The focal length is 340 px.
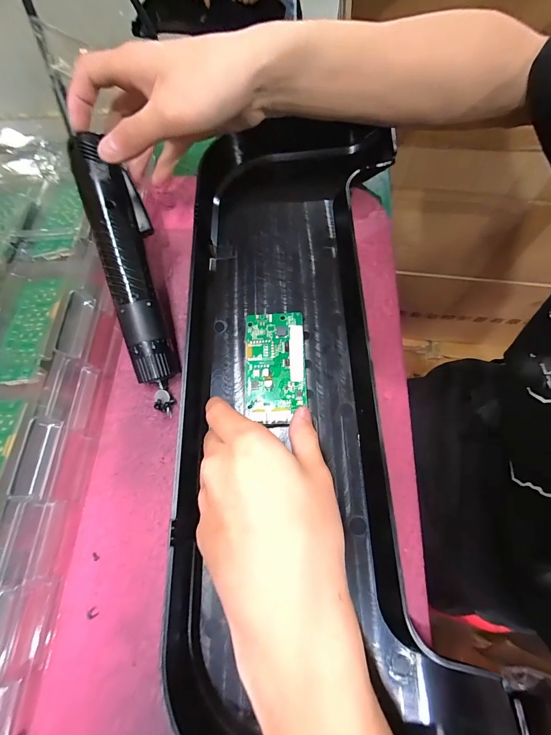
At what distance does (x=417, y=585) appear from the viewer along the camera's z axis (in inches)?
8.81

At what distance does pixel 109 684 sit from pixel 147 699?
26 millimetres

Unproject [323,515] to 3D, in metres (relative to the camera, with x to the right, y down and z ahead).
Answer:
(0.023, 0.071, 0.164)

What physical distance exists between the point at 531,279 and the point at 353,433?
53.9 centimetres

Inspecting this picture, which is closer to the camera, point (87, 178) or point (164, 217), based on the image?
point (87, 178)

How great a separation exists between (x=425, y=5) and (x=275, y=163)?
600 millimetres

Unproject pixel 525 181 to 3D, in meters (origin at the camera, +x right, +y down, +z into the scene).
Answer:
(0.318, -0.236, 0.436)

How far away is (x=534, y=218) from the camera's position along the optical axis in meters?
0.481

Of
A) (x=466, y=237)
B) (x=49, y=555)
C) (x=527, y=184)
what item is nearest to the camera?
(x=49, y=555)

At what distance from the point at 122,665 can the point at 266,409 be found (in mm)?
188

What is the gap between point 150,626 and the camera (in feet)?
0.739

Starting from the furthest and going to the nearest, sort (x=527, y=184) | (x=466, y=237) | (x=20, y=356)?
(x=466, y=237) → (x=527, y=184) → (x=20, y=356)

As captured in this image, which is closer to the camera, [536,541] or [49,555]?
[49,555]

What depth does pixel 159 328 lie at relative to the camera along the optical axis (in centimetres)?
27.5

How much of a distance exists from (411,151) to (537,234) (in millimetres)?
242

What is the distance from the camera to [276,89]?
0.231 meters

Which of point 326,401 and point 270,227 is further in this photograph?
point 270,227

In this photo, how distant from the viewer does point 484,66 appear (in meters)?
0.257

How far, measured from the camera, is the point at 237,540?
0.521ft

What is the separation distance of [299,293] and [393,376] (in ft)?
0.357

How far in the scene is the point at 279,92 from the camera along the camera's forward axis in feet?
0.764

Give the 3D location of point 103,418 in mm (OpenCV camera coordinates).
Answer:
(-142, 43, 284)

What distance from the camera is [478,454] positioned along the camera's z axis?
379 millimetres
